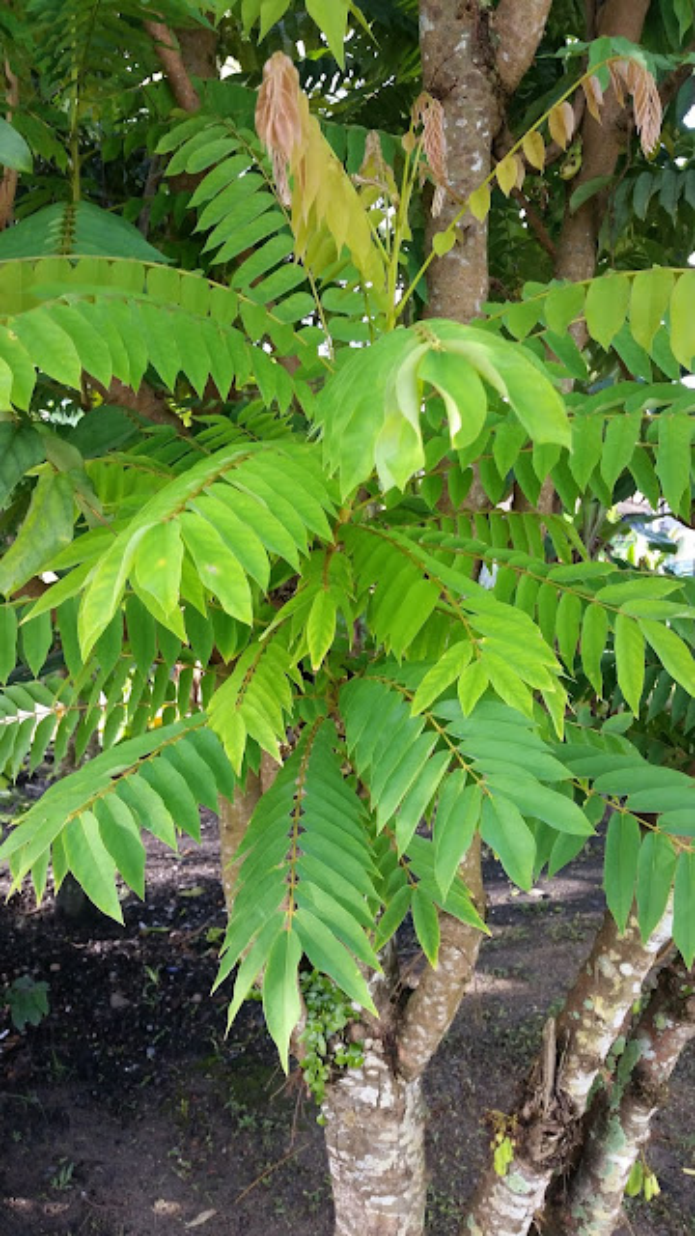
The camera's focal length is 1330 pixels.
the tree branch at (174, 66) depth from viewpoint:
1.326 m
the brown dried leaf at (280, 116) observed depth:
0.865 m
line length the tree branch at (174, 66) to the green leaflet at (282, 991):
0.934 m
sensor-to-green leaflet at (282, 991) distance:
0.831 m
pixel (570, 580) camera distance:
1.009 m
